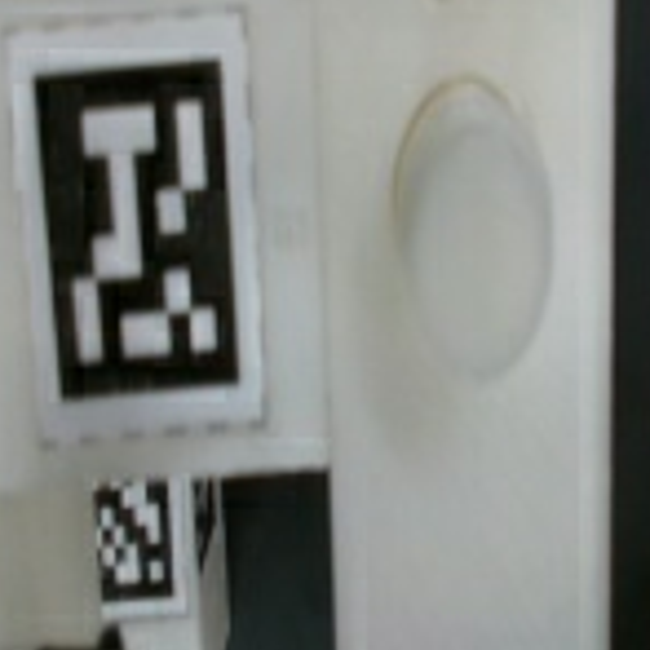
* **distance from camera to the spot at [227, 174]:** 7 centimetres
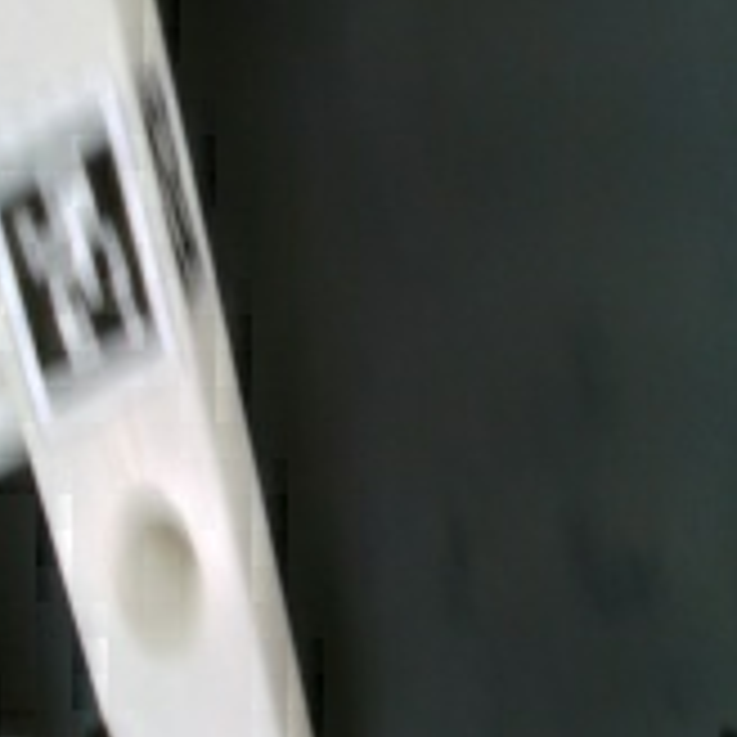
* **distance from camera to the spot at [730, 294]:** 16 centimetres
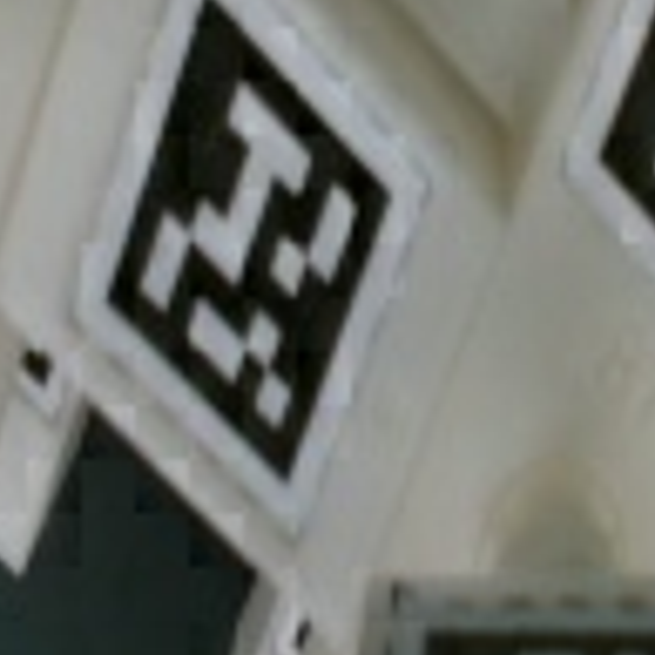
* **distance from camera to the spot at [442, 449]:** 11 centimetres
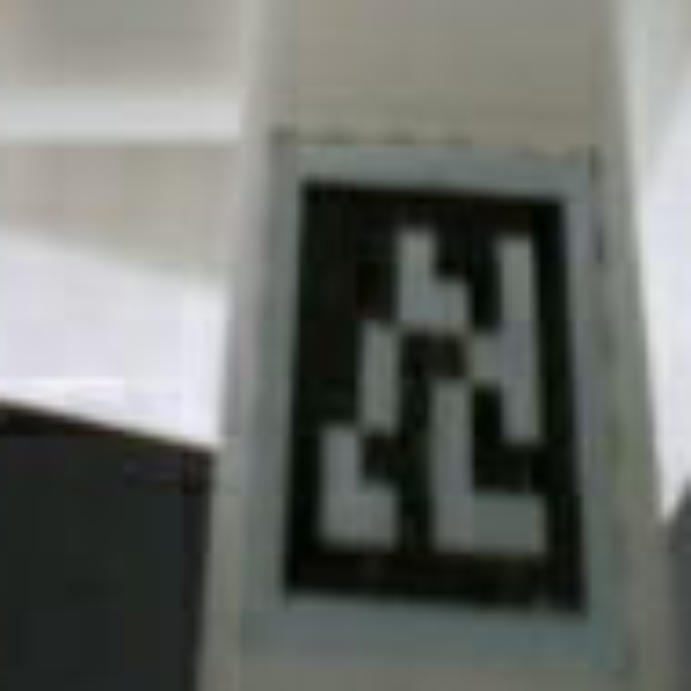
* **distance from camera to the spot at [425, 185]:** 9 centimetres
